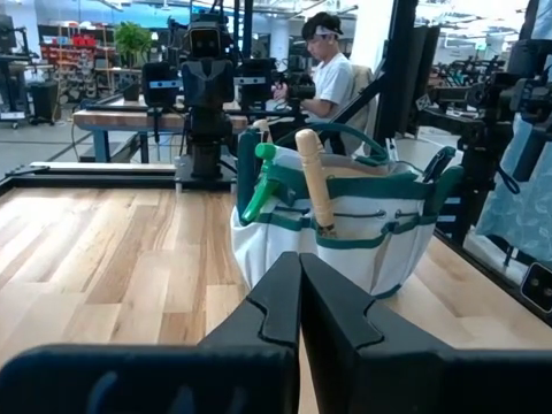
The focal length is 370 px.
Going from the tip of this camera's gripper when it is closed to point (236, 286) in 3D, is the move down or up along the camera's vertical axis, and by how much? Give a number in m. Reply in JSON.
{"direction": "down", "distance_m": 0.075}

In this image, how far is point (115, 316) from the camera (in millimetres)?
374

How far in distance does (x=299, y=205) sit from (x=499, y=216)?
2.79 metres

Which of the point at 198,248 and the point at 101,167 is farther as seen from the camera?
the point at 101,167

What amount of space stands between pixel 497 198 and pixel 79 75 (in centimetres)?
474.4

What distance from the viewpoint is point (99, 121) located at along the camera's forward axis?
1.68 metres

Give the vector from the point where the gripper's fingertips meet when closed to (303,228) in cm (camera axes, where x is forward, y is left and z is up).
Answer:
(25.8, -2.0, -0.1)

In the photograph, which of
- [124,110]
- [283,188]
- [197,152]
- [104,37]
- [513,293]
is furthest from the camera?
[104,37]

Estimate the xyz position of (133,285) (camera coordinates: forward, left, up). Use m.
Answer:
(0.428, 0.166, -0.092)

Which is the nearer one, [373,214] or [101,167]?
[373,214]

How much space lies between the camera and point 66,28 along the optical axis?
4425 millimetres

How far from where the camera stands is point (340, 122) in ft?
2.52

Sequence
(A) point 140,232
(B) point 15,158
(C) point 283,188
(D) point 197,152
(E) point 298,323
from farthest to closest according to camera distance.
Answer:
(B) point 15,158
(D) point 197,152
(A) point 140,232
(C) point 283,188
(E) point 298,323

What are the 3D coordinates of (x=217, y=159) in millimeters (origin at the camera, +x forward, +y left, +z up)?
(757, 119, 97)

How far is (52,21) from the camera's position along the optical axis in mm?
4385

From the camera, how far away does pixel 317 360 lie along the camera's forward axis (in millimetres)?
83

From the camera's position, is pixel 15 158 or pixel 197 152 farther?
pixel 15 158

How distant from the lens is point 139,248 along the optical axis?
0.51 metres

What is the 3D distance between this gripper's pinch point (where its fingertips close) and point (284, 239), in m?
0.27

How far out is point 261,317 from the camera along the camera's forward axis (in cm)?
6.8

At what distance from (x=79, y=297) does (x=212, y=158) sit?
41.1cm

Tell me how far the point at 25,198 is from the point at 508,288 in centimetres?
78.1

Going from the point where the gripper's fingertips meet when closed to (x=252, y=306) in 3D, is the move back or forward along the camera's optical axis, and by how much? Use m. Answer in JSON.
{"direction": "back", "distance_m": 0.037}

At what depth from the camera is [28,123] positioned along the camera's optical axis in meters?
4.55

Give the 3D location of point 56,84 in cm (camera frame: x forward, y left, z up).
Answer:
(452.4, 272.6, 152.4)

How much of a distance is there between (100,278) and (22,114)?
5.21 metres

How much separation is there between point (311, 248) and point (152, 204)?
0.40 meters
